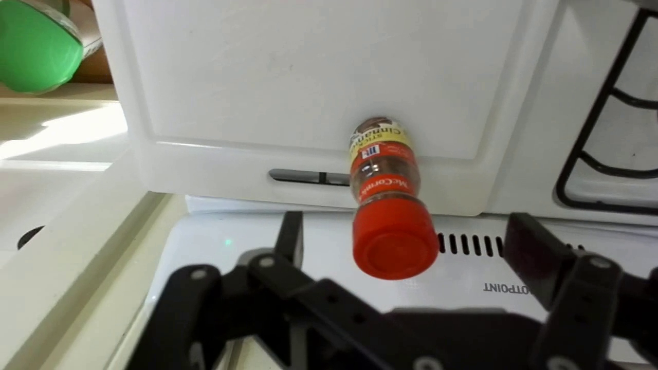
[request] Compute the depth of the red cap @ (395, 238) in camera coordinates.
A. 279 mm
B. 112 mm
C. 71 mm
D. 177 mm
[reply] D
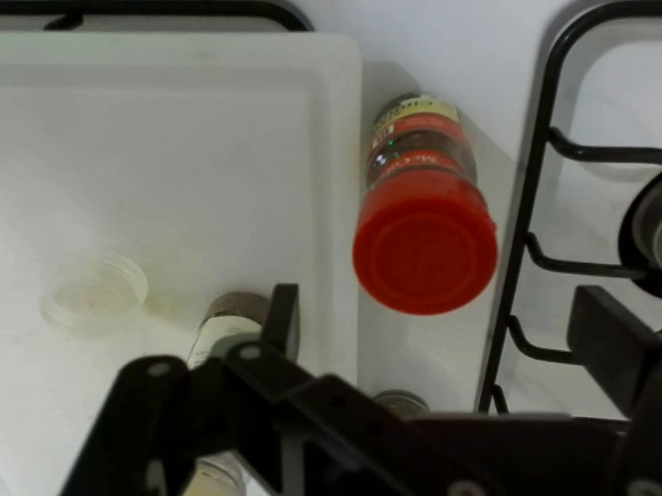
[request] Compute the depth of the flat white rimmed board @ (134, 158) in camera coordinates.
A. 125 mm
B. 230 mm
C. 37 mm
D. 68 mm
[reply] B
